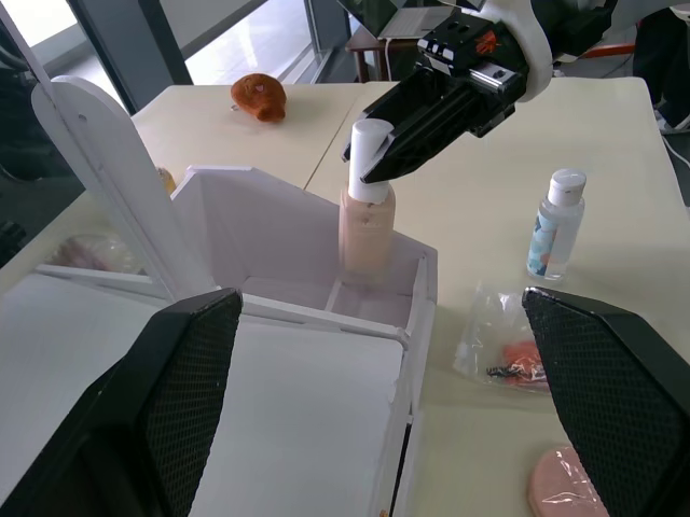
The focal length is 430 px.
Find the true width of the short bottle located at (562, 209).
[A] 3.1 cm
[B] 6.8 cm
A
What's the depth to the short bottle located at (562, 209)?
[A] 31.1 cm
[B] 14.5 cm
A
